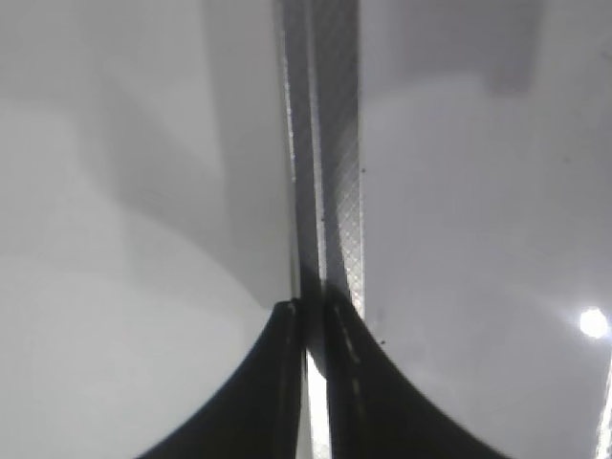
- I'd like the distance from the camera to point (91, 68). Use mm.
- About 98 millimeters
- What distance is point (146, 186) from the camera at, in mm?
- About 109 millimeters
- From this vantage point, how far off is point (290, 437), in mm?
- About 65 millimeters
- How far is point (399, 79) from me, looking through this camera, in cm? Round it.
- About 10 centimeters
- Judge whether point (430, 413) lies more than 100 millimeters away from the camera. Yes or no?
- No
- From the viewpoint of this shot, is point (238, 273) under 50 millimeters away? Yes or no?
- No
